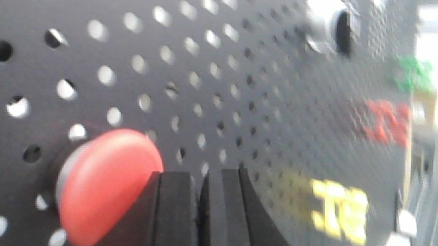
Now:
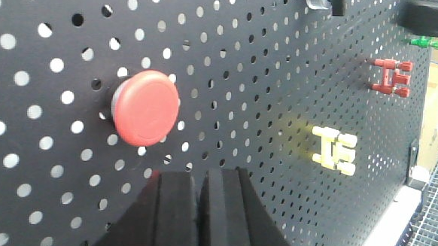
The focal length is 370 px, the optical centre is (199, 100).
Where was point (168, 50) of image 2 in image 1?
[146, 96]
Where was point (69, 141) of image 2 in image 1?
out of view
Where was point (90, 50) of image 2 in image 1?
[23, 99]
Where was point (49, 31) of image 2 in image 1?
out of view
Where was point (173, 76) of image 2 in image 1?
[153, 133]
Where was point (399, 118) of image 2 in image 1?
[388, 166]
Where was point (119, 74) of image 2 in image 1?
[71, 136]
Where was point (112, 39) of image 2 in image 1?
[61, 82]
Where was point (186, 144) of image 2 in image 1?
hidden
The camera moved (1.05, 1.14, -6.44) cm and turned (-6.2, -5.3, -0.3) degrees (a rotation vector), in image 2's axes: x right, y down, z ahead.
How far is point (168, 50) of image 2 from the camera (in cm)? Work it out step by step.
Same point in image 1: (146, 96)
Lens distortion: small
With the camera's turn undone = (146, 96) rotated by (6.2, 5.3, 0.3) degrees = (180, 56)
Parallax in x = 180 - 168 = 12 px
Pixels from centre = 180 - 199 = -19 px
Depth = (focal length * move right - pixels from centre * move ahead) / parallax = (370 * 1.05 - (-19) * (-6.44)) / 12 = (388.5 - 122.36) / 12 = 266.14 / 12 = 22.2 cm
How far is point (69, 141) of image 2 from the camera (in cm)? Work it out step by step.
Same point in image 1: out of view, so can't triangulate
Estimated depth ≈ 18.3 cm
